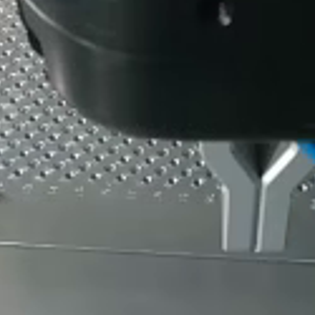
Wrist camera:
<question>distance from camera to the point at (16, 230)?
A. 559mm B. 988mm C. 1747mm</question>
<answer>A. 559mm</answer>
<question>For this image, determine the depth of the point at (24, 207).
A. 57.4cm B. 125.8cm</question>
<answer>A. 57.4cm</answer>
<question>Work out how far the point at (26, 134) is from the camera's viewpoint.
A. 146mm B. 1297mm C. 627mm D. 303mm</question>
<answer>C. 627mm</answer>
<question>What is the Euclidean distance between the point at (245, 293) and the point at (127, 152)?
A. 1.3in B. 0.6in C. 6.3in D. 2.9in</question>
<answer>C. 6.3in</answer>
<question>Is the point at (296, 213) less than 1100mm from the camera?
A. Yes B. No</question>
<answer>A. Yes</answer>
